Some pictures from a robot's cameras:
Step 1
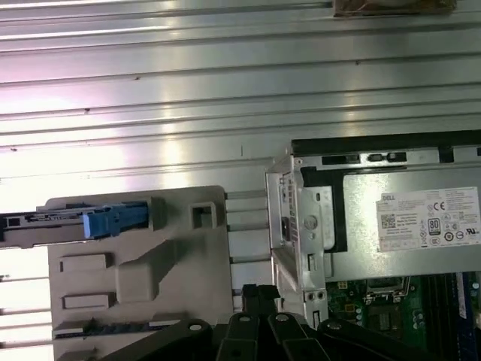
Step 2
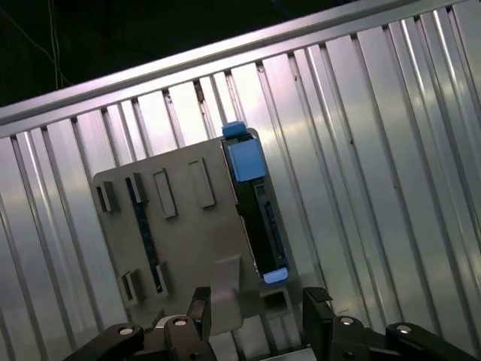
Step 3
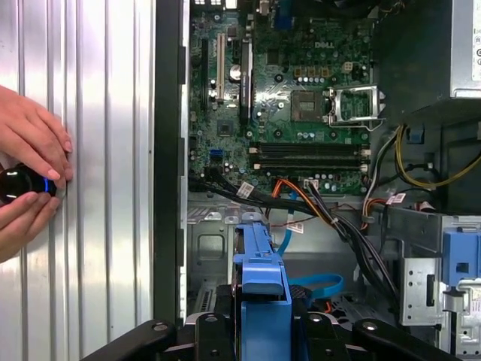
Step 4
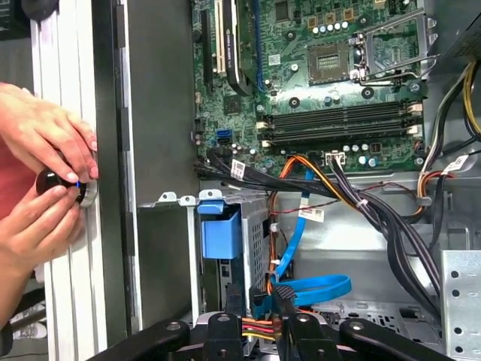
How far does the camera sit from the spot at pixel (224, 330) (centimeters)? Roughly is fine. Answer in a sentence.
In camera coordinates, the spot at pixel (224, 330) has a depth of 11 centimeters.

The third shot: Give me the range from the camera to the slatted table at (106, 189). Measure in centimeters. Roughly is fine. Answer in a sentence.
Measured from the camera, the slatted table at (106, 189) is 42 centimeters away.

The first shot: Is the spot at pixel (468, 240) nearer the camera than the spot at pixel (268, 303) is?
No

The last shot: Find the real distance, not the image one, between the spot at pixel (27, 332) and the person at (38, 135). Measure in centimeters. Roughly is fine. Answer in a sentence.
Measured in 3D, the distance from the spot at pixel (27, 332) to the person at (38, 135) is 165 centimeters.

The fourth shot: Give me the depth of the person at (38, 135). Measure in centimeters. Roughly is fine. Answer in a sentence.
The camera sees the person at (38, 135) at a depth of 38 centimeters.

